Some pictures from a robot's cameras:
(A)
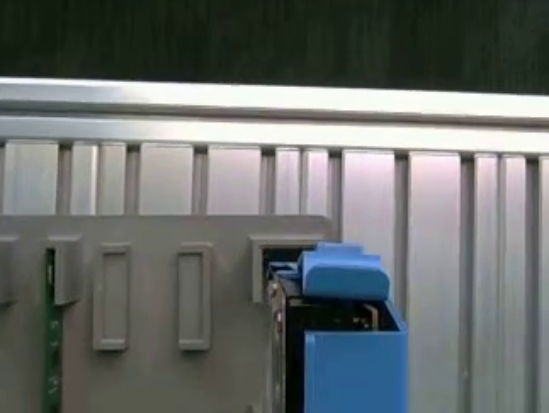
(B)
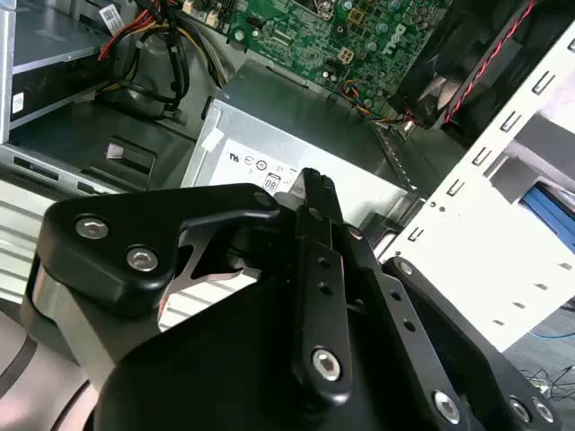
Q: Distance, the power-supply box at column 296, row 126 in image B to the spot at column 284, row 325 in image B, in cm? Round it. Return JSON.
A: {"result_cm": 17}
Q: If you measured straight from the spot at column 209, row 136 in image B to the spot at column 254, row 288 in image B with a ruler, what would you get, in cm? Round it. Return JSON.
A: {"result_cm": 14}
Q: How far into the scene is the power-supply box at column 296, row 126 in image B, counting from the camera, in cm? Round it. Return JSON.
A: {"result_cm": 23}
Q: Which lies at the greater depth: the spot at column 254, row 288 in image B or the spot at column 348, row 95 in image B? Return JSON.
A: {"result": "spot at column 348, row 95 in image B"}
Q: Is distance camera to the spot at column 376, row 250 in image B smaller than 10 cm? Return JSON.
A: {"result": false}
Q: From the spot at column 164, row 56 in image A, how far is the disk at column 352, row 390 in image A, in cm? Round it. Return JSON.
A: {"result_cm": 116}
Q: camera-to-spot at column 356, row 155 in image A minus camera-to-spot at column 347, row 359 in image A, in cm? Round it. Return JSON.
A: {"result_cm": 27}
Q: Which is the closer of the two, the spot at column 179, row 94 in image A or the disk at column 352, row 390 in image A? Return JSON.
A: {"result": "disk at column 352, row 390 in image A"}
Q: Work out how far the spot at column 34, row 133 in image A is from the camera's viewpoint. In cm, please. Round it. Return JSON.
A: {"result_cm": 40}
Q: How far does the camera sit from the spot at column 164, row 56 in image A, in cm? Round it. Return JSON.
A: {"result_cm": 122}
